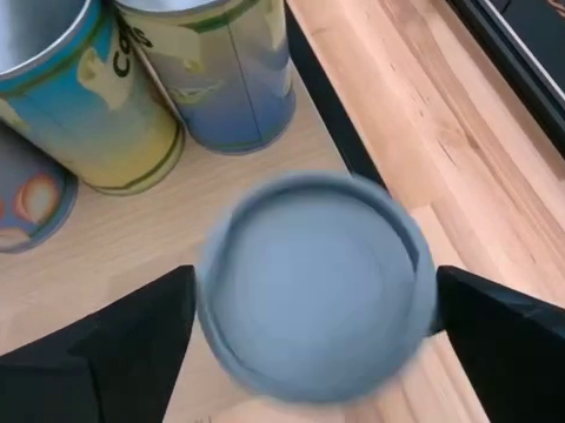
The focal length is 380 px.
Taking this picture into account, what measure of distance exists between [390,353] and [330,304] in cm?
1.9

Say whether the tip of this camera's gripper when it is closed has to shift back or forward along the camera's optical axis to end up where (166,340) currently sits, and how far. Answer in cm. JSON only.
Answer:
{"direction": "back", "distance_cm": 2.4}

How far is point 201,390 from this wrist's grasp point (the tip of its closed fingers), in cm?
10.8

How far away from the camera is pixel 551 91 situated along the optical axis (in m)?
0.36

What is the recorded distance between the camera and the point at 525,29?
40.0 centimetres

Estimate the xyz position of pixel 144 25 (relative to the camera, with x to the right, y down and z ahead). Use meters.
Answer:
(-0.050, -0.068, 0.138)

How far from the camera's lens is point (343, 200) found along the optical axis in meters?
0.11

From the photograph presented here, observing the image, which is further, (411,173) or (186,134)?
(411,173)

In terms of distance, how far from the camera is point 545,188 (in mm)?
344

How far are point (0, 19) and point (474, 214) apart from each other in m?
0.35

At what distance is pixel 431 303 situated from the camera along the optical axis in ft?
0.31

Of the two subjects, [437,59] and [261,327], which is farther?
[437,59]

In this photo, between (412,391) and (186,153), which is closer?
(186,153)

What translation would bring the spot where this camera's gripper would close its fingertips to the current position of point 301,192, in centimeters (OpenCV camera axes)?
(-0.6, -2.5, 0.4)

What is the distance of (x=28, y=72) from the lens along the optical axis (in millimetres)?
128

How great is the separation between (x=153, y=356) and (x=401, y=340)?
0.190 feet

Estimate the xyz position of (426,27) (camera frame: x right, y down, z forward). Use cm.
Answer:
(16.2, -20.7, 42.6)

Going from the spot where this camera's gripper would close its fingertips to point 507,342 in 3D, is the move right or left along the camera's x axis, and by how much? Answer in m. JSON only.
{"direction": "right", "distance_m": 0.035}

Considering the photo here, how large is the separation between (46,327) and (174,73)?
0.486ft

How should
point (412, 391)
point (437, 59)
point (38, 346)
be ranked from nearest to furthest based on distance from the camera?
point (38, 346), point (412, 391), point (437, 59)

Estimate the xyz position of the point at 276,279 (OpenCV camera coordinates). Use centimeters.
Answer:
(-0.2, 1.9, 10.4)

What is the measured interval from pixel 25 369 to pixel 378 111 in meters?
0.39

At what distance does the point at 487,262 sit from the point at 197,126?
0.27 m

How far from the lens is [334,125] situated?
0.724 feet

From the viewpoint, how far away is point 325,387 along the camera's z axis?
0.296 feet

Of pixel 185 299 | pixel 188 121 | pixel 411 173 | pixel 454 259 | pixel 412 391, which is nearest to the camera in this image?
pixel 185 299

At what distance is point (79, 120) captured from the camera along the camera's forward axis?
0.15m
